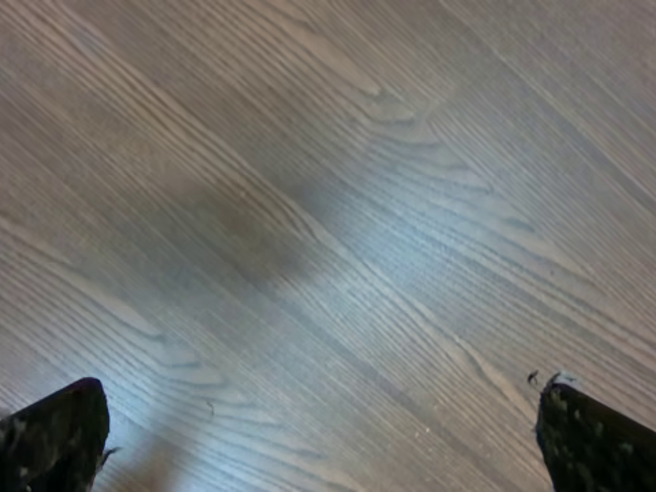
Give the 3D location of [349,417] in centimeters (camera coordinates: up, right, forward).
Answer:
(-15.6, 1.9, 40.3)

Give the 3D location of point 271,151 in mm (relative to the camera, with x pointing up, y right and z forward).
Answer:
(81, -48, 377)

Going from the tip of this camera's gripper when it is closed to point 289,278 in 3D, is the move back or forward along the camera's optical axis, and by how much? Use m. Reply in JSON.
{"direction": "forward", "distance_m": 0.292}

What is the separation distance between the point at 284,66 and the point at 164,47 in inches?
3.92

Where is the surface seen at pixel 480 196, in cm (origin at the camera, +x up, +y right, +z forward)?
(4.4, 13.5, 39.4)

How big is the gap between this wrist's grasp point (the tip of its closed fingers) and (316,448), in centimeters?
34.4

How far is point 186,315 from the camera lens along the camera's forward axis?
0.38 m

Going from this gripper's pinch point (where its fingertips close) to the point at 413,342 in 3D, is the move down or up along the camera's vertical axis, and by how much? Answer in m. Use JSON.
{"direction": "down", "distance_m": 0.053}

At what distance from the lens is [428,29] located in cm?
37.9

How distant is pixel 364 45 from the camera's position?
1.233ft

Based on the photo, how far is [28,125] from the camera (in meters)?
0.36

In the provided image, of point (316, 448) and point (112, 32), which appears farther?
point (316, 448)

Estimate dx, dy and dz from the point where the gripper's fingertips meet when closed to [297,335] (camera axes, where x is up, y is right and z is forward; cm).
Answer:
(-4.5, -2.6, 29.8)

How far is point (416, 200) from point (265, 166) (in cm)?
13.4

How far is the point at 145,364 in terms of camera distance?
385mm

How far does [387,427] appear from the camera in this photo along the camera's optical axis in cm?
40.7

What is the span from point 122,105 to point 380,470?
1.293 feet

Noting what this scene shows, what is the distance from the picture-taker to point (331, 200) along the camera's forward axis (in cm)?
38.5

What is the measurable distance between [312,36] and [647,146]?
1.043ft

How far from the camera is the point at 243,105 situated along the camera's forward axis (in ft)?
1.22

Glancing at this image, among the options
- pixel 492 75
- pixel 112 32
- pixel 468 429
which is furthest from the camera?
pixel 468 429

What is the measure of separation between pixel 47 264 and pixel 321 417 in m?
0.27

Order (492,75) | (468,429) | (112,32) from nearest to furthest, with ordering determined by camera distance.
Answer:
(112,32), (492,75), (468,429)

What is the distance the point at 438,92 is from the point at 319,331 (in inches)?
9.17

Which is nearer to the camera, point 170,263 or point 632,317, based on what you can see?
point 170,263

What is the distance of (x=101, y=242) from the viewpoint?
37.3cm

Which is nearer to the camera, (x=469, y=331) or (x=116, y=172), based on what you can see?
(x=116, y=172)
